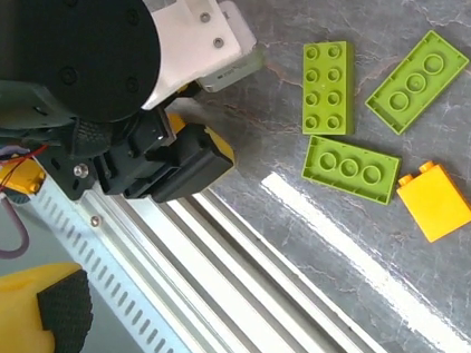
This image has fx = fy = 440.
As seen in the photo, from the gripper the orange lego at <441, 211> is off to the right.
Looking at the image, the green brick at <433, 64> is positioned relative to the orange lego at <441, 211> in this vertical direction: up.
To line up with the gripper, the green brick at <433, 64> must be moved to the left in this image.
